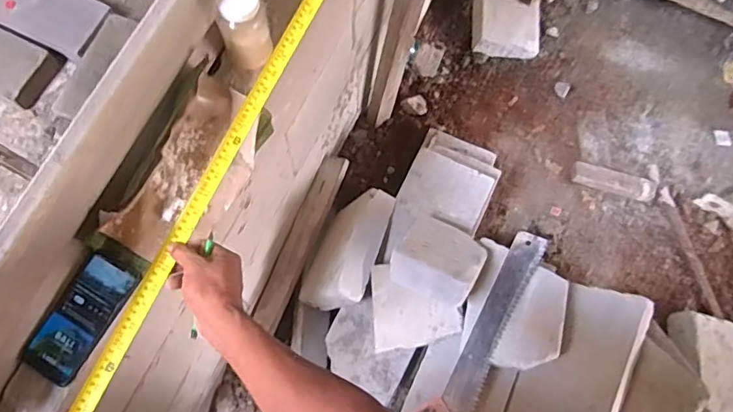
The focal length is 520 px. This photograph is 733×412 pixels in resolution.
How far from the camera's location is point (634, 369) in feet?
3.373

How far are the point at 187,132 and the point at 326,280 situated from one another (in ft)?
1.806

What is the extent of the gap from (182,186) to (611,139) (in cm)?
135.2

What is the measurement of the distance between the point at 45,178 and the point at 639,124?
5.370 ft

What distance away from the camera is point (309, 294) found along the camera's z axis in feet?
4.039

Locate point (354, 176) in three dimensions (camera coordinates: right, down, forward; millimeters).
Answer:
(-36, -74, 1385)

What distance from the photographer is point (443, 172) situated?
1243 millimetres

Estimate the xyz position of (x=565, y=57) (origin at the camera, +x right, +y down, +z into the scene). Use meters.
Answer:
(0.630, -0.465, 1.721)

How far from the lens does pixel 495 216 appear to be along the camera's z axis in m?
1.412

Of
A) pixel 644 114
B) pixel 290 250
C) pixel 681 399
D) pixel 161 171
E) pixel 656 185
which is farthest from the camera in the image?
pixel 644 114

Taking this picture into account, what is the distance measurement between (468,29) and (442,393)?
119.9cm

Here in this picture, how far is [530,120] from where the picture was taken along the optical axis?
1.610m

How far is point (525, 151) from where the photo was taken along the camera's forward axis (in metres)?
1.544

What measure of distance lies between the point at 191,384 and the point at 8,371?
467mm

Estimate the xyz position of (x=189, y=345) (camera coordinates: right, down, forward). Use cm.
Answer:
(-32.9, 25.9, 92.2)

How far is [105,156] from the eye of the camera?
2.007 ft

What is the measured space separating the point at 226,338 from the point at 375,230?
0.689 m

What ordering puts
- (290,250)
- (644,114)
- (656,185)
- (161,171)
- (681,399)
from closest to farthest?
(161,171)
(681,399)
(290,250)
(656,185)
(644,114)

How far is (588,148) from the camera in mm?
1571

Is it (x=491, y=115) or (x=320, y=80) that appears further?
(x=491, y=115)

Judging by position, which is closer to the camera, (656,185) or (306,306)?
(306,306)

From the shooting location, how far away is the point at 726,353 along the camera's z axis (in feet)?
4.047

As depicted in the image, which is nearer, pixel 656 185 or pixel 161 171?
pixel 161 171
